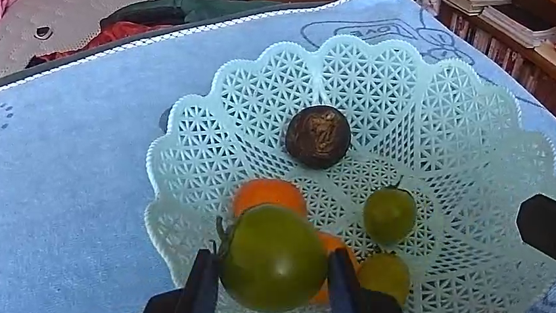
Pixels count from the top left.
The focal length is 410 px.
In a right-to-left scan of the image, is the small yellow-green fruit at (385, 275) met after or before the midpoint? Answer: Before
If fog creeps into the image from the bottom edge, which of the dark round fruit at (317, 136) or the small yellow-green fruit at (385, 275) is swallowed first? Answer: The small yellow-green fruit
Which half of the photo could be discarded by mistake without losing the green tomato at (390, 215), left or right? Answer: Left
